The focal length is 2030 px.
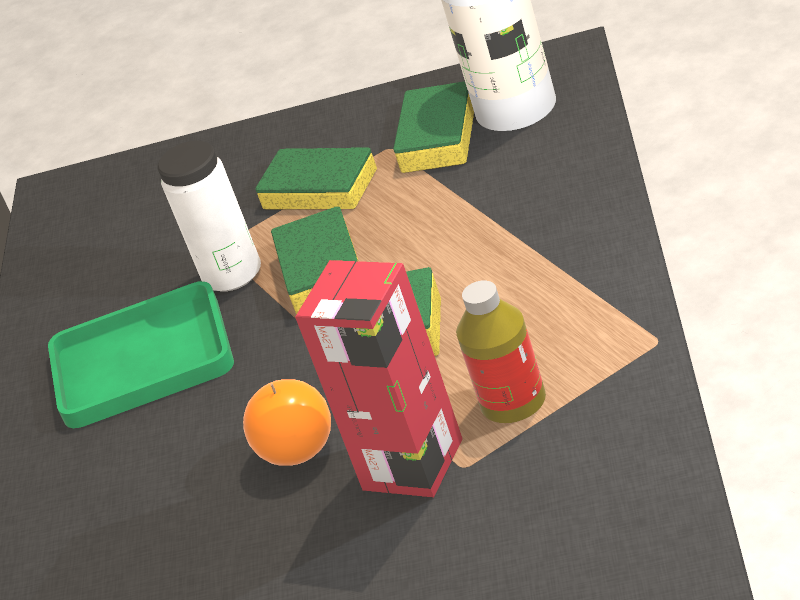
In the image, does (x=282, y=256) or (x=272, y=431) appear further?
(x=282, y=256)

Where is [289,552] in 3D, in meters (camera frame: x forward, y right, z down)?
(1.720, -0.094, 0.215)

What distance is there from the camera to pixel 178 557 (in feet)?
5.75

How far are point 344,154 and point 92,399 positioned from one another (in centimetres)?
38.3

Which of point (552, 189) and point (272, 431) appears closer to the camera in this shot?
point (272, 431)

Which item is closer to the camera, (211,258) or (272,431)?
(272,431)

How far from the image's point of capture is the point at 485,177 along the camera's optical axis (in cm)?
207.1

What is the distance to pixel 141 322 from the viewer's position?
2030 millimetres

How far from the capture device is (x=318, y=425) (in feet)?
5.81

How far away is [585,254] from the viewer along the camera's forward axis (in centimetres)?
192.8

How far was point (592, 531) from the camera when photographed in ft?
5.40

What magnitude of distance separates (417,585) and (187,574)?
0.698 ft

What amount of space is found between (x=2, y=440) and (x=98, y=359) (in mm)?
126

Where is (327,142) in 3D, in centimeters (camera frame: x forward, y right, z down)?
(220.2, -7.9, -17.1)

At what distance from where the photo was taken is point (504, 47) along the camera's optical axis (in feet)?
6.77

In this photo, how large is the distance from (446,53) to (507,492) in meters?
1.86

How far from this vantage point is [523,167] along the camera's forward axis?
2.07 metres
